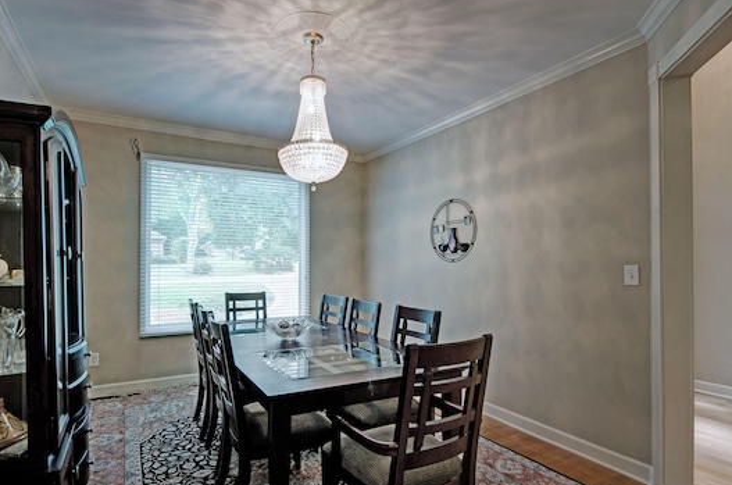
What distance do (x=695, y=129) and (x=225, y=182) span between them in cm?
486

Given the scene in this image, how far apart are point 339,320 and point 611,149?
88.6 inches

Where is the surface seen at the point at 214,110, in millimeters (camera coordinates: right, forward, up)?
(-1360, 3622, 1177)

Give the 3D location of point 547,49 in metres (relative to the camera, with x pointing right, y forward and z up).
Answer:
(1.16, 2.72, 1.23)

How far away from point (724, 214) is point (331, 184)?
156 inches

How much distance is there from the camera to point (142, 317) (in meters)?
3.83

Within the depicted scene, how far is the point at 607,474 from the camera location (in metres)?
2.51

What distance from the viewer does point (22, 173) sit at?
52.5 inches

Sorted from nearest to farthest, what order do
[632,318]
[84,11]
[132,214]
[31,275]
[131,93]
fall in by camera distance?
1. [31,275]
2. [84,11]
3. [632,318]
4. [131,93]
5. [132,214]

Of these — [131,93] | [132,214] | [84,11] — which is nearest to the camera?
[84,11]

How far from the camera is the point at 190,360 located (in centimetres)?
403

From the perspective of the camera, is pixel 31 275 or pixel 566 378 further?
pixel 566 378

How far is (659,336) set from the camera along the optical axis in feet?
7.63

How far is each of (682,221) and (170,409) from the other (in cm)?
384

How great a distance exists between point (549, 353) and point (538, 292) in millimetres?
449

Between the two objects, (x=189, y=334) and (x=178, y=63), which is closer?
(x=178, y=63)

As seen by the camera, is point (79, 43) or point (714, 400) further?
point (714, 400)

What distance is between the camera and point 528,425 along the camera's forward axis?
3.13m

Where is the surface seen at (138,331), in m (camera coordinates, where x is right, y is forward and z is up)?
(-2.21, 3.81, -0.86)

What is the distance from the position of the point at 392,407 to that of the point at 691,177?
211 centimetres

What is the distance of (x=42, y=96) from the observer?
125 inches

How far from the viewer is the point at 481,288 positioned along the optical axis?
3601 mm

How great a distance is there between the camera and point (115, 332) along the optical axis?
146 inches
